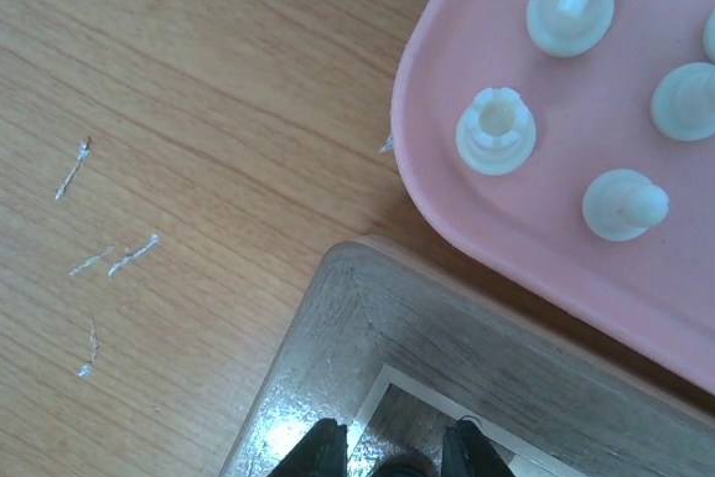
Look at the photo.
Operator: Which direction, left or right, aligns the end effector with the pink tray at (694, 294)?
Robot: Right
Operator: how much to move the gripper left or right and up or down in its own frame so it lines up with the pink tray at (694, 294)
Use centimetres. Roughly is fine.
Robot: Right by 7 centimetres, up by 2 centimetres
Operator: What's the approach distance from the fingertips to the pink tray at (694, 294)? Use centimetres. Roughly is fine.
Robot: About 3 centimetres
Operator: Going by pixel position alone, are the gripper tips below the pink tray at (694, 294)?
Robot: Yes
